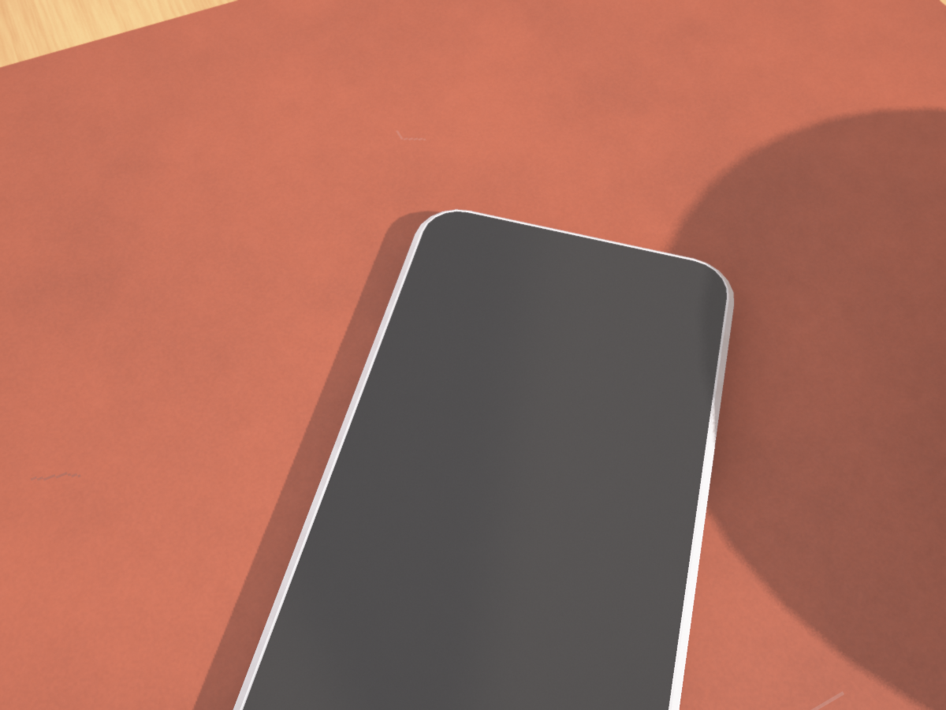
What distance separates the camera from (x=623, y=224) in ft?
0.741

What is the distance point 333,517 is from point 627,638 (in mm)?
58

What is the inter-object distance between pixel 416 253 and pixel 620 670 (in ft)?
0.323

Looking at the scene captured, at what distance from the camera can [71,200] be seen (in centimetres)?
22.6

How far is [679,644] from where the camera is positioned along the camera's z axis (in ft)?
0.538

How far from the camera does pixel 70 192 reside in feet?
0.747

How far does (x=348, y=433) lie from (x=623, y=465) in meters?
0.054

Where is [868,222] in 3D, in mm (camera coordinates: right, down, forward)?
(96, -32, 228)

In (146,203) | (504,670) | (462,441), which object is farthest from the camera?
(146,203)

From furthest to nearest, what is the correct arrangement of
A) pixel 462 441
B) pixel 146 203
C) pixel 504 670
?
1. pixel 146 203
2. pixel 462 441
3. pixel 504 670

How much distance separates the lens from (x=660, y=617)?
0.166 m

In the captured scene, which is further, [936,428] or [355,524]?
[936,428]

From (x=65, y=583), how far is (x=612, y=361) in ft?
0.378

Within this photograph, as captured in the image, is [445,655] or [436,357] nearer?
[445,655]

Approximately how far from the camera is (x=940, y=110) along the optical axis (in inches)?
9.84

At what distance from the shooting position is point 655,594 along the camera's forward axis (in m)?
0.169

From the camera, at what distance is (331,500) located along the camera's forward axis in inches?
6.97

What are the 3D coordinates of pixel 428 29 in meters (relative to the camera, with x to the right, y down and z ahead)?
(-0.013, -0.091, 0.263)

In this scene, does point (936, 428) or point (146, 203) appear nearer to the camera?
point (936, 428)

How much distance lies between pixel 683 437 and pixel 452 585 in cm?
5.5

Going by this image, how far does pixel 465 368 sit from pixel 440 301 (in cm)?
1.8

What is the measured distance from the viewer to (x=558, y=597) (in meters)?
0.168

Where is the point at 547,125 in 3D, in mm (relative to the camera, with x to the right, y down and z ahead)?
(19, -60, 244)
